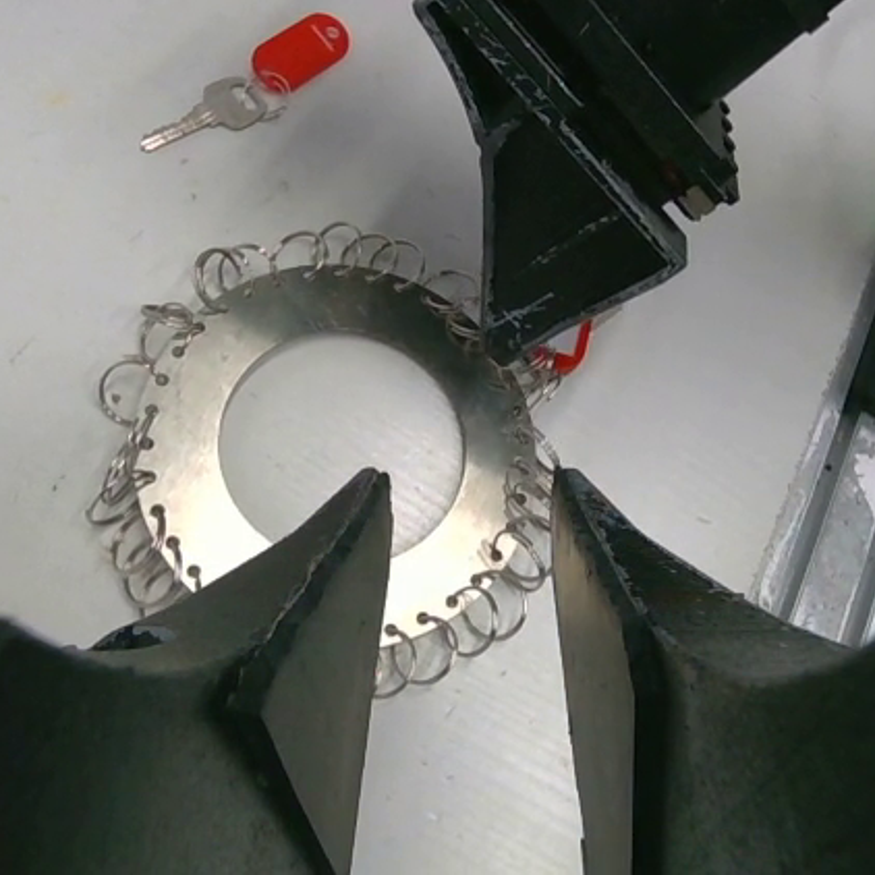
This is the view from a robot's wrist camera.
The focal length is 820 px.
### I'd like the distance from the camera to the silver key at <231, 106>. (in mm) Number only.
332

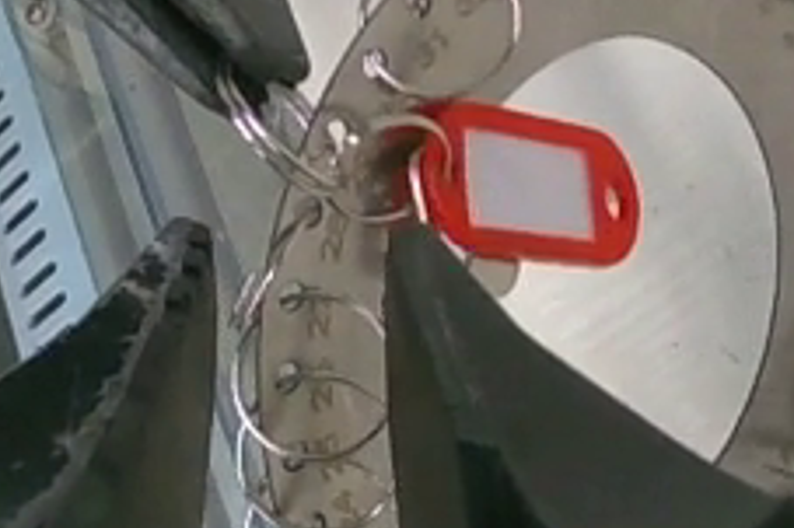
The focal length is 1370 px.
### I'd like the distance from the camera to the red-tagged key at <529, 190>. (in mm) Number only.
188

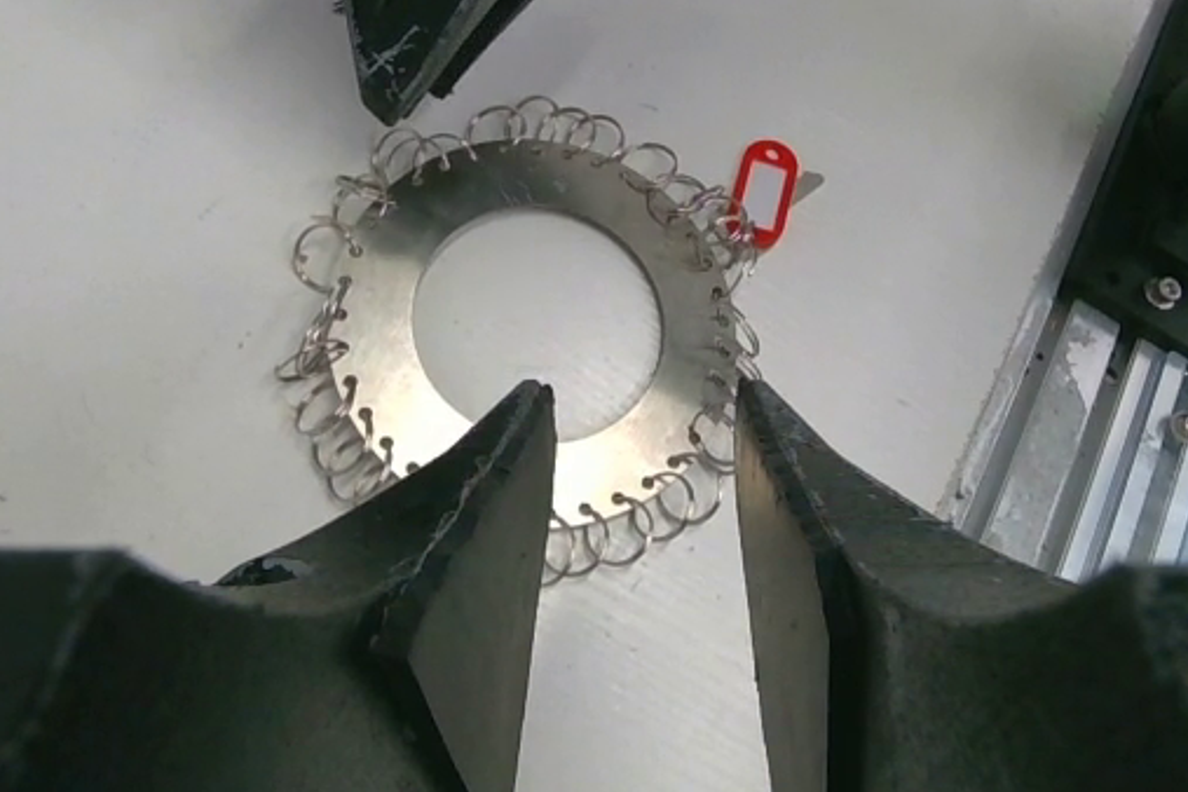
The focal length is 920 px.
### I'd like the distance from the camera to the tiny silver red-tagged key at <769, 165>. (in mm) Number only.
364

